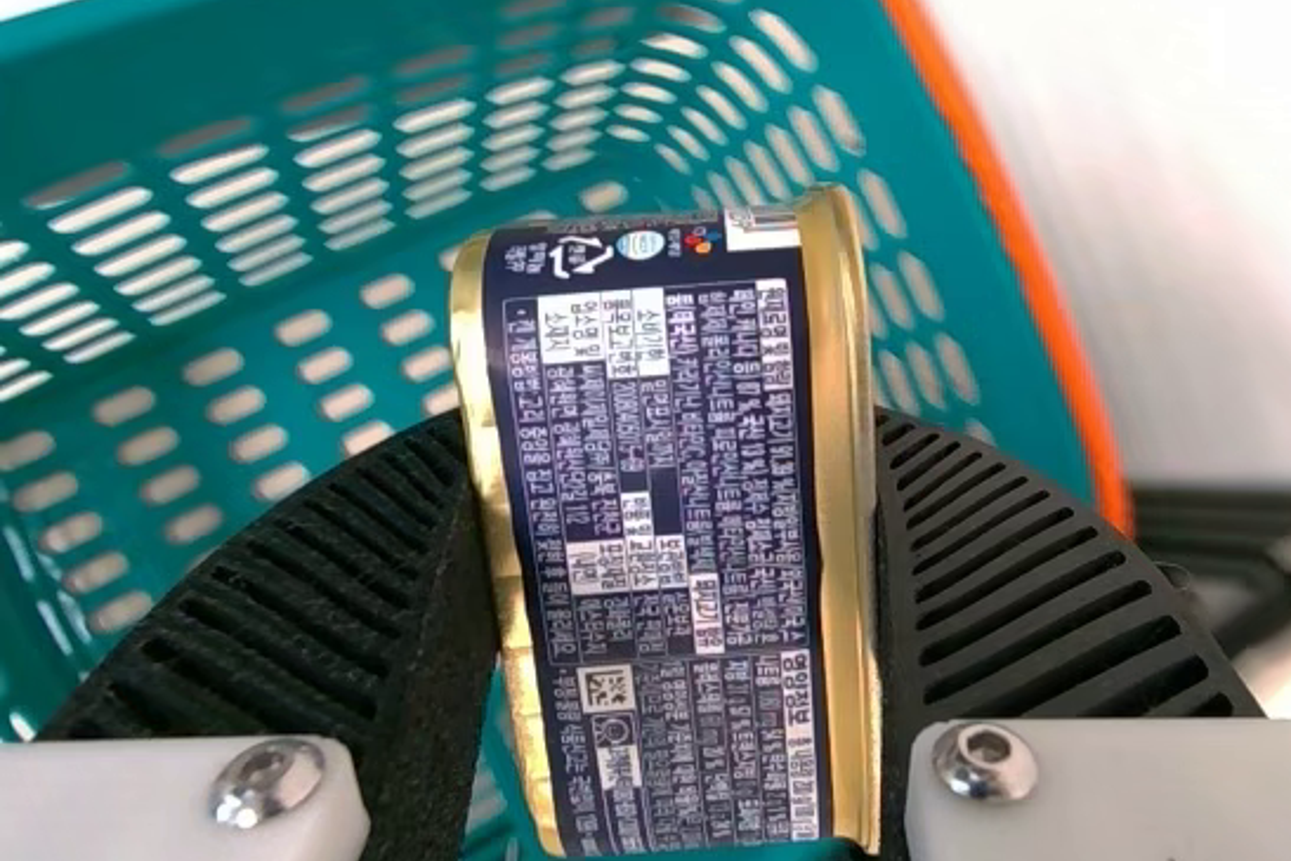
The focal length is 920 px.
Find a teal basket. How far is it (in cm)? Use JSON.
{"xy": [253, 149], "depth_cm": 26.9}
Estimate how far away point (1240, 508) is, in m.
0.409
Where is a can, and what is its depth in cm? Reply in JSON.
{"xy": [664, 369], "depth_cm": 10.9}
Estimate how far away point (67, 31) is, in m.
0.190
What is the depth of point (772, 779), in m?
0.123
